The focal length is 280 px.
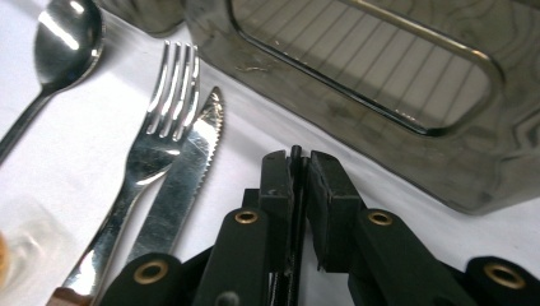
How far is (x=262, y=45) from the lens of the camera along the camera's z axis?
10.4 cm

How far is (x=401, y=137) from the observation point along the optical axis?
0.311 ft

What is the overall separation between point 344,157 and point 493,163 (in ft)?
0.167

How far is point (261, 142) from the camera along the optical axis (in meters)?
0.123

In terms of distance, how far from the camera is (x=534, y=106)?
6.2cm

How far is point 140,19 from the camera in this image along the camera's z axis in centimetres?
14.5

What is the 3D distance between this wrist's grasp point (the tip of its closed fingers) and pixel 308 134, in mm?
21

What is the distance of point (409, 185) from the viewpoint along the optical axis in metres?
0.113

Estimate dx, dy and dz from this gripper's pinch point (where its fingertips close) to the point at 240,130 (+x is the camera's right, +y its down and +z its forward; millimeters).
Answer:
(-22, -17, 13)

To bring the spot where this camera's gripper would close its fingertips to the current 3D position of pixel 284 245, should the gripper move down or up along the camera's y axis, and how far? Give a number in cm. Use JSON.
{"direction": "down", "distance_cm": 1.8}

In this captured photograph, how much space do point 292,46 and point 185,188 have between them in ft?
0.219

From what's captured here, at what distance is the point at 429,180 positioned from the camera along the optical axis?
104mm

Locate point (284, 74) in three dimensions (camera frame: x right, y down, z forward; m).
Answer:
(0.006, -0.030, 0.107)

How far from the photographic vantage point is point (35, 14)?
16.4 cm

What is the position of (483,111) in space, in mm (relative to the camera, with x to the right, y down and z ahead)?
(54, -10, 70)

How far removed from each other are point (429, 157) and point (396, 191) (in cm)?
2.3

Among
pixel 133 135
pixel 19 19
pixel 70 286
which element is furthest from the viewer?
pixel 19 19

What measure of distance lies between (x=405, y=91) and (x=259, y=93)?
6.7cm

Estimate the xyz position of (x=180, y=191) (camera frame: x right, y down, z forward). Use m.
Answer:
(-0.035, 0.015, 0.109)

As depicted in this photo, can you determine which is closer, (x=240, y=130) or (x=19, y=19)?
(x=240, y=130)

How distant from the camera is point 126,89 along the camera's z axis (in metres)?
0.137

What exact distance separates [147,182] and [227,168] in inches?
1.30

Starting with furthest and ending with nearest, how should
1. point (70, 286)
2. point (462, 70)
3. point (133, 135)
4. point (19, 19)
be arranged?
point (19, 19), point (133, 135), point (70, 286), point (462, 70)

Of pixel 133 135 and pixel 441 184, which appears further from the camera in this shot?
pixel 133 135

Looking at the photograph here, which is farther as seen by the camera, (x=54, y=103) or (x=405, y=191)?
(x=54, y=103)

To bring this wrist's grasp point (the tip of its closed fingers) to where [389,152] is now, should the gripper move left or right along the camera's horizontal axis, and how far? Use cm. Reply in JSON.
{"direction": "right", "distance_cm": 3.7}

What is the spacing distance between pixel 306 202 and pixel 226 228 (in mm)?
36
